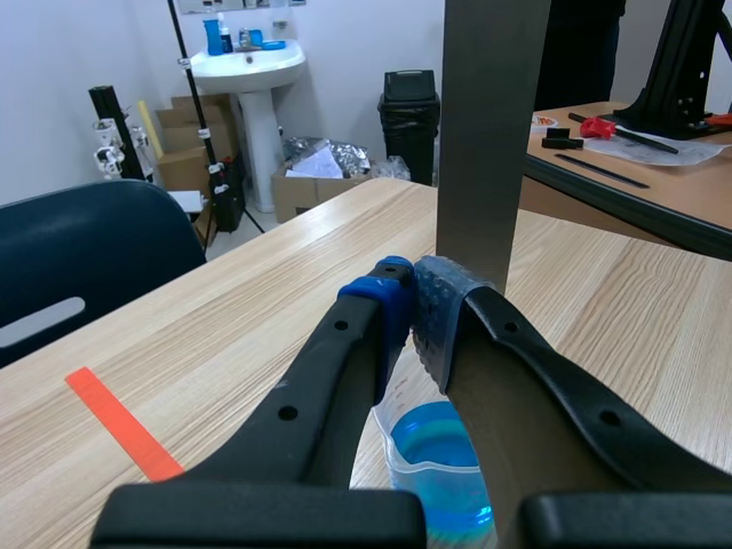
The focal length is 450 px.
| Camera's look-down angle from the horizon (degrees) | 34 degrees |
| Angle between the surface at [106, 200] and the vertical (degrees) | 33 degrees |
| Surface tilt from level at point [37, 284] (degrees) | 78 degrees |
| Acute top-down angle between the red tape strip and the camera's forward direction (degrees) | 48 degrees |
